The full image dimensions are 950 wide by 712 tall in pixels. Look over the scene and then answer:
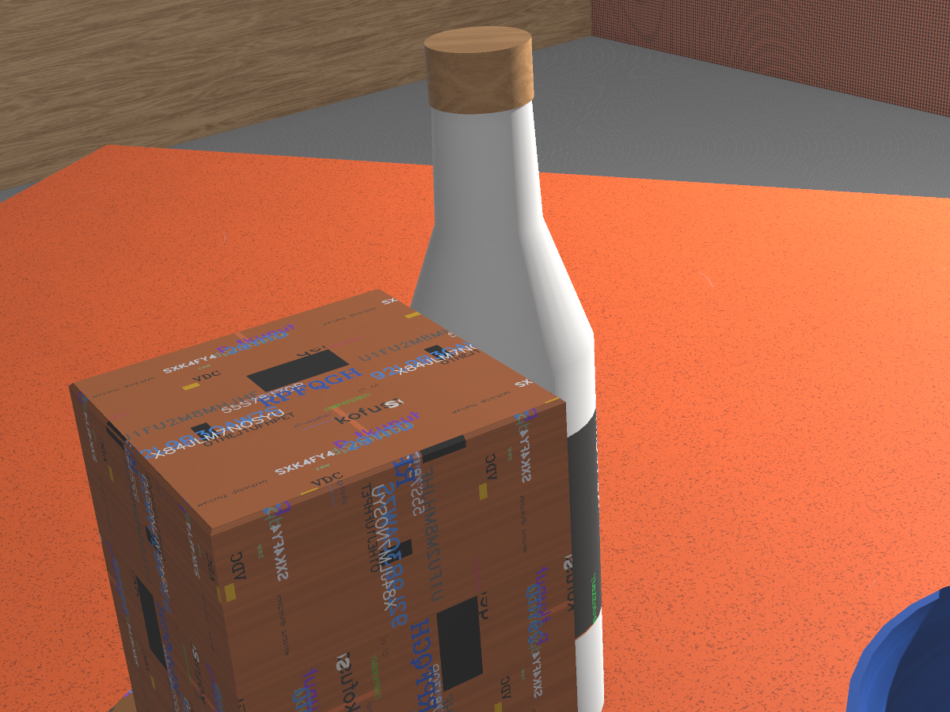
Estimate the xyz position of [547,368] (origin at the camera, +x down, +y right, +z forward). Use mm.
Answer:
(4, 21, 419)

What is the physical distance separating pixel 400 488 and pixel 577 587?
0.21m

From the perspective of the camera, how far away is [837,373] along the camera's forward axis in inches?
27.80

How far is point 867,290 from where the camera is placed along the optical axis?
79.1cm

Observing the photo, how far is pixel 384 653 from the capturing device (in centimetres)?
26.8

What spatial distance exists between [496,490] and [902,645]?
22.6 cm

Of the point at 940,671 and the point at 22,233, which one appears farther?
the point at 22,233

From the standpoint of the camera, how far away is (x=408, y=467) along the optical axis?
10.09 inches

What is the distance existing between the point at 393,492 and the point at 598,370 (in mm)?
475

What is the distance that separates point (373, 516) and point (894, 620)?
0.25 m

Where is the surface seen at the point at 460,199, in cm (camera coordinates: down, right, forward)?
(-4.4, -0.4, 40.9)

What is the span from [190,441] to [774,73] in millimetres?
3830

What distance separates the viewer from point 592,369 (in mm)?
439

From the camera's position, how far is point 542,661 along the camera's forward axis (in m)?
0.29

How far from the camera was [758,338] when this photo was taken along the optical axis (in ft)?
2.45

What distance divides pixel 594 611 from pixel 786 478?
0.591 ft

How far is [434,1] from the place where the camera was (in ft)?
13.31

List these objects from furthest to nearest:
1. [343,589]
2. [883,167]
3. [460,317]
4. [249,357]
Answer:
[883,167] > [460,317] > [249,357] > [343,589]

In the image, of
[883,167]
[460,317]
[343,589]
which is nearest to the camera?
[343,589]

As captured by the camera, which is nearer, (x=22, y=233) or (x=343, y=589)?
(x=343, y=589)

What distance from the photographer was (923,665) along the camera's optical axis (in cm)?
45.1

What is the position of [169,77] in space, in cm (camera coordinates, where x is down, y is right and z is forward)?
(-70.0, -77.0, 363.4)
